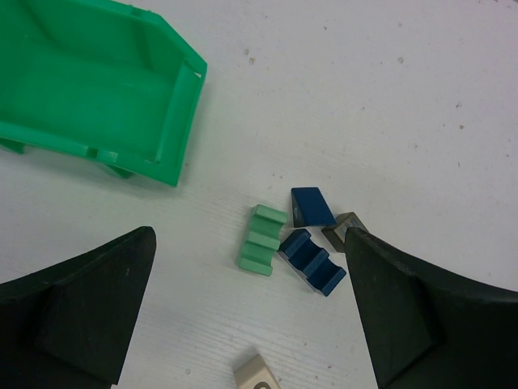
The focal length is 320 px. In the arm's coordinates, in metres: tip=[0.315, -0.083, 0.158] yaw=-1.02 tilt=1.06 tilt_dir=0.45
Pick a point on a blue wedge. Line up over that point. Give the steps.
Blue wedge: pixel (312, 207)
Going straight down, the gripper lands at: (223, 257)
Offset right in the image ≈ 0.082 m
Offset up in the image ≈ 0.047 m
Image right, in the arm's axes = (cos(yaw), sin(yaw)) = (cos(-1.02), sin(-1.02)) = (0.523, -0.852)
Image up, in the arm's axes = (-sin(yaw), cos(yaw)) = (0.852, 0.523)
Move = offset right × image right + offset up × image up = 0.082 × (0.523, -0.852) + 0.047 × (0.852, 0.523) = (0.083, -0.045) m
Goal = tip + move = (0.315, -0.083) + (0.083, -0.045) = (0.398, -0.128) m
Length of the move = √(0.083² + (-0.045)²) = 0.094 m
Lined up to begin with (within 0.02 m)? 0.094 ≥ 0.02, so no
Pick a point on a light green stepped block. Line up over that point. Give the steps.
Light green stepped block: pixel (263, 238)
Going straight down, the gripper lands at: (223, 257)
Offset right in the image ≈ 0.033 m
Offset up in the image ≈ 0.016 m
Image right, in the arm's axes = (cos(yaw), sin(yaw)) = (cos(-1.02), sin(-1.02)) = (0.523, -0.852)
Image up, in the arm's axes = (-sin(yaw), cos(yaw)) = (0.852, 0.523)
Move = offset right × image right + offset up × image up = 0.033 × (0.523, -0.852) + 0.016 × (0.852, 0.523) = (0.031, -0.020) m
Goal = tip + move = (0.315, -0.083) + (0.031, -0.020) = (0.346, -0.103) m
Length of the move = √(0.031² + (-0.020)²) = 0.037 m
Lined up to begin with (within 0.02 m)? 0.037 ≥ 0.02, so no
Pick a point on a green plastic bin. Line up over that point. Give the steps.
Green plastic bin: pixel (182, 121)
Going straight down, the gripper lands at: (223, 257)
Offset right in the image ≈ -0.041 m
Offset up in the image ≈ 0.115 m
Image right, in the arm's axes = (cos(yaw), sin(yaw)) = (cos(-1.02), sin(-1.02)) = (0.523, -0.852)
Image up, in the arm's axes = (-sin(yaw), cos(yaw)) = (0.852, 0.523)
Move = offset right × image right + offset up × image up = -0.041 × (0.523, -0.852) + 0.115 × (0.852, 0.523) = (0.077, 0.095) m
Goal = tip + move = (0.315, -0.083) + (0.077, 0.095) = (0.392, 0.012) m
Length of the move = √(0.077² + 0.095²) = 0.122 m
Lined up to begin with (within 0.02 m)? 0.122 ≥ 0.02, so no
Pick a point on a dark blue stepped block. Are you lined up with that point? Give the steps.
Dark blue stepped block: pixel (313, 261)
Going straight down, the gripper lands at: (223, 257)
Offset right in the image ≈ 0.081 m
Offset up in the image ≈ -0.004 m
Image right, in the arm's axes = (cos(yaw), sin(yaw)) = (cos(-1.02), sin(-1.02)) = (0.523, -0.852)
Image up, in the arm's axes = (-sin(yaw), cos(yaw)) = (0.852, 0.523)
Move = offset right × image right + offset up × image up = 0.081 × (0.523, -0.852) + (-0.004) × (0.852, 0.523) = (0.039, -0.071) m
Goal = tip + move = (0.315, -0.083) + (0.039, -0.071) = (0.354, -0.154) m
Length of the move = √(0.039² + (-0.071)²) = 0.081 m
Lined up (within 0.02 m)? 0.081 ≥ 0.02, so no
